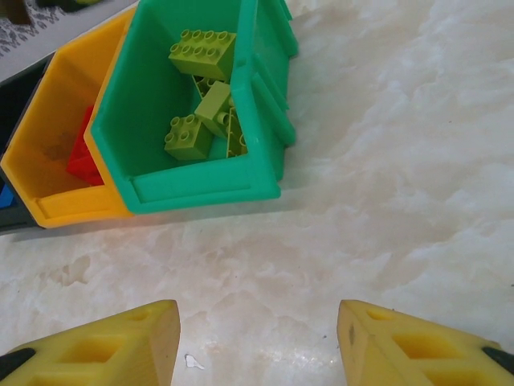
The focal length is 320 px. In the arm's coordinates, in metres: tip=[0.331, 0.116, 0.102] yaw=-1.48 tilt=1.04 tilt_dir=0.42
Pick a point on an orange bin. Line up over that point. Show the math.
Orange bin: pixel (48, 161)
Where the gripper would land: (343, 339)
Offset right in the picture ≈ -0.241 m
Offset up in the picture ≈ 0.161 m
Picture right, in the arm's axes = (cos(yaw), sin(yaw)) = (cos(-1.48), sin(-1.48)) = (0.091, -0.996)
Picture up, in the arm's axes = (-sin(yaw), cos(yaw)) = (0.996, 0.091)
Move = offset right · picture right + offset up · picture up = -0.241 · (0.091, -0.996) + 0.161 · (0.996, 0.091) = (0.138, 0.255) m
Goal = tip + move = (0.331, 0.116) + (0.138, 0.255) = (0.469, 0.371) m
Length of the move = √(0.138² + 0.255²) = 0.290 m
Lined up before moving (within 0.02 m)? 0.290 ≥ 0.02, so no
